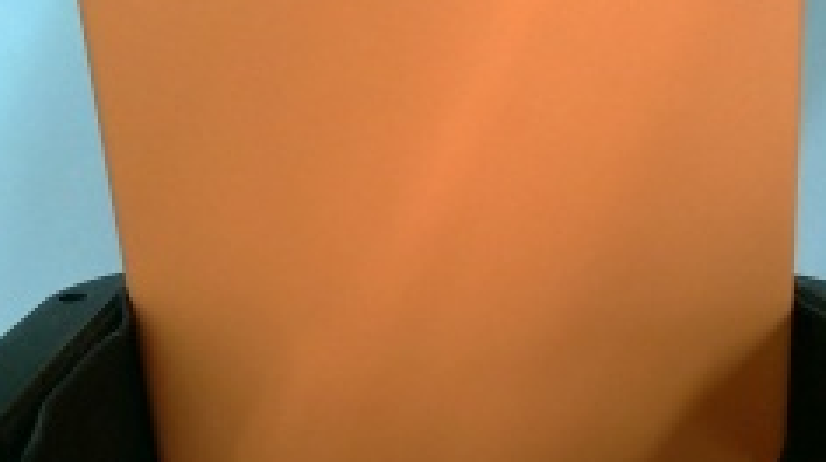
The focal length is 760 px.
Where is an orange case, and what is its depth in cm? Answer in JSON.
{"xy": [453, 99], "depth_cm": 7.4}
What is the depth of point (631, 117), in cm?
7.4
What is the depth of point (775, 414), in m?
0.08
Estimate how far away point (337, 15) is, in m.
0.07
